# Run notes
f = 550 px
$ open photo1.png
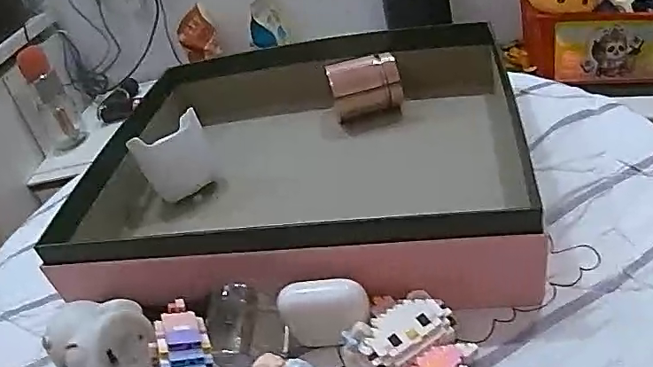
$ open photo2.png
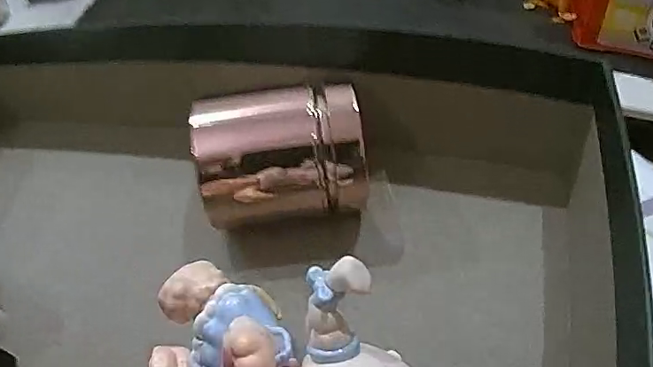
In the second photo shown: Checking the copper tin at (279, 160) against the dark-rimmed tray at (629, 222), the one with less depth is the dark-rimmed tray.
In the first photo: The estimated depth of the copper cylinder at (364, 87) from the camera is 38.5 cm.
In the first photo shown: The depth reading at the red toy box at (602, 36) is 87.6 cm.
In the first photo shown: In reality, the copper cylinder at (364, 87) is 5.2 cm wide.
